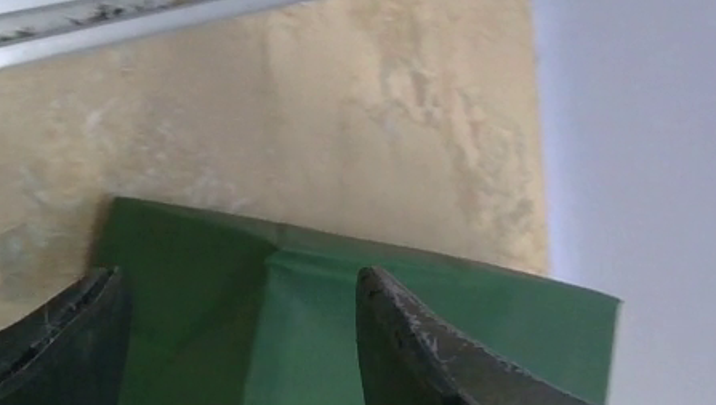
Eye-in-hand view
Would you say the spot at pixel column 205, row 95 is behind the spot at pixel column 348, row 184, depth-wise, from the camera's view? no
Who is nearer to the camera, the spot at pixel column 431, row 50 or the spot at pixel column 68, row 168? Going with the spot at pixel column 68, row 168.
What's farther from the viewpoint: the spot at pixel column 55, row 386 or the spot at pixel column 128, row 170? The spot at pixel column 128, row 170 is further away.
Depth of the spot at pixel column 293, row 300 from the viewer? The spot at pixel column 293, row 300 sits about 18.6 centimeters away.
